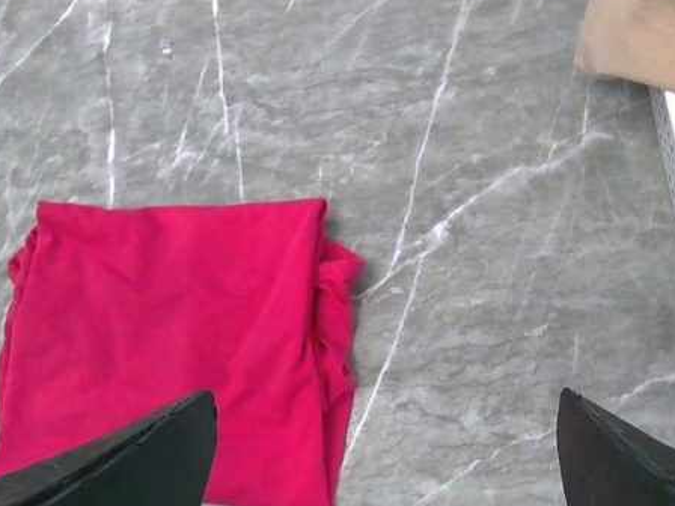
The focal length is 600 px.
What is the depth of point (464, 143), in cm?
45.8
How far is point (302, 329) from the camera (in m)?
0.40
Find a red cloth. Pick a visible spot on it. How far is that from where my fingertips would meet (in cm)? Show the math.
Where the fingertips would meet: pixel (381, 408), depth ≈ 14.9 cm
Red cloth: pixel (148, 306), depth ≈ 41.9 cm
Forward = object depth − fingertip depth = 41.9 − 14.9 = 27.0 cm
Right of the fingertips ≈ -17.5 cm
Down from the fingertips ≈ -3.8 cm
Total distance = √(forward² + right² + down²) = √(27.0² + (-17.5)² + (-3.8)²) = 32.4 cm
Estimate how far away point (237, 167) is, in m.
0.47
